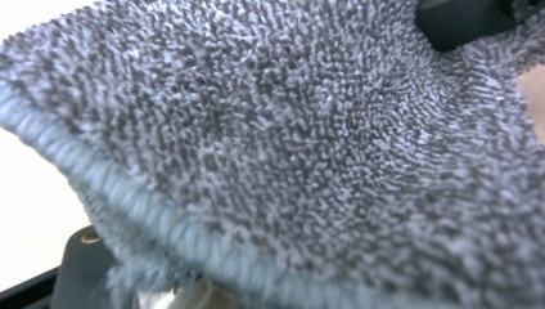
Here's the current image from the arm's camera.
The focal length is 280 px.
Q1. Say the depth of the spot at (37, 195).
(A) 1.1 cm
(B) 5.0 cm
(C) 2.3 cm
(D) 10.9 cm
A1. (D)

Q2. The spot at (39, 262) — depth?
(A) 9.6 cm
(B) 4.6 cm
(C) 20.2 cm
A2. (A)

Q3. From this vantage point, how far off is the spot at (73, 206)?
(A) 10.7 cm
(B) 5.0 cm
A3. (A)

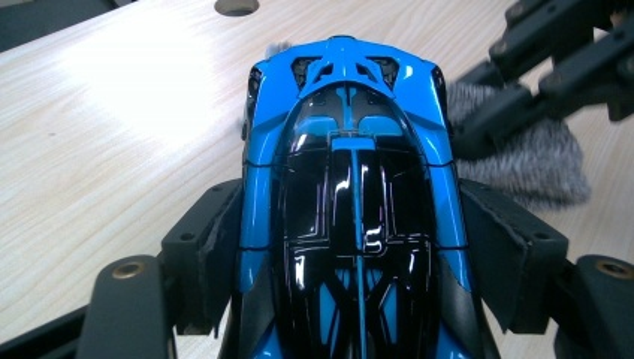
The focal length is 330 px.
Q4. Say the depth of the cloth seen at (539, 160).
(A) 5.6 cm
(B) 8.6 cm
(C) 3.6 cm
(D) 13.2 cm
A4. (D)

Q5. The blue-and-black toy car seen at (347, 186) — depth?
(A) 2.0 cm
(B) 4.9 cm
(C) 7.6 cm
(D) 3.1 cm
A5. (C)

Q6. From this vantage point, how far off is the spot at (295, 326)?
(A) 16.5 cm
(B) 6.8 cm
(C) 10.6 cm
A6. (B)

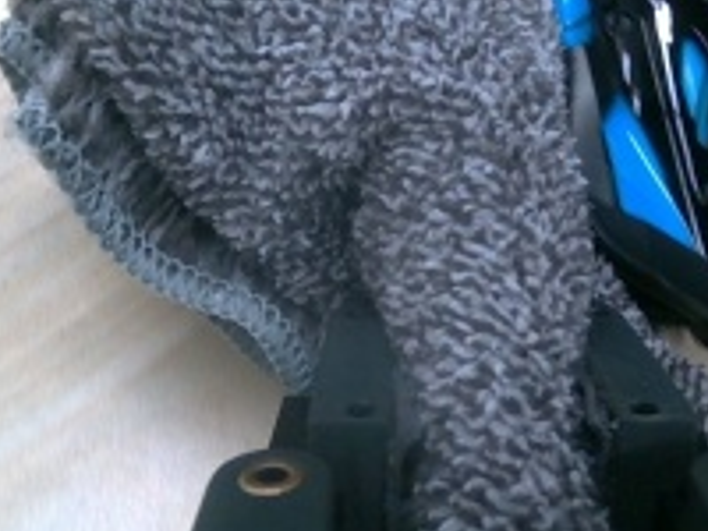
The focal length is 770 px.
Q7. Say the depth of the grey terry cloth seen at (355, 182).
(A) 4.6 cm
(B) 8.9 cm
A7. (B)

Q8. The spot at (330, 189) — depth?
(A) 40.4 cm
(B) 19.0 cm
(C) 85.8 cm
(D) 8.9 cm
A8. (D)

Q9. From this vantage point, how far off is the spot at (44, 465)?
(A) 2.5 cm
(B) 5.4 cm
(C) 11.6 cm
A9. (C)

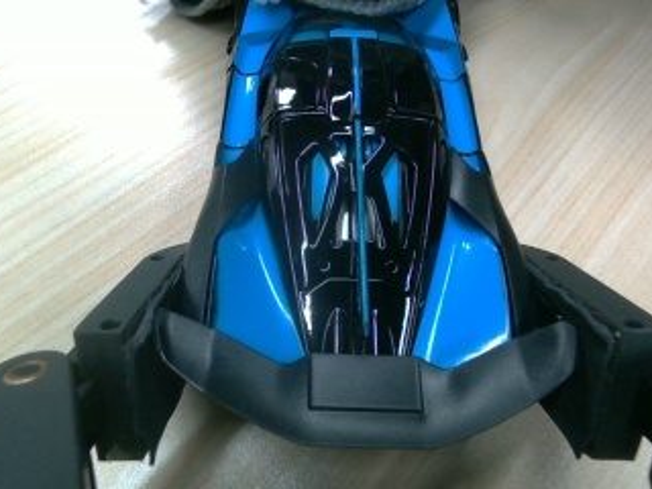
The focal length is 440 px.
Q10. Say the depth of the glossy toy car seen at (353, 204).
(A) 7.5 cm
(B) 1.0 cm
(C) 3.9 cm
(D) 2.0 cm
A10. (A)

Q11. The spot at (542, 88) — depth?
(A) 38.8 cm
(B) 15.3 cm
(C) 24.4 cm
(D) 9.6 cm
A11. (B)

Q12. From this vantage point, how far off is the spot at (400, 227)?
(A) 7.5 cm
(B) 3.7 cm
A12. (A)

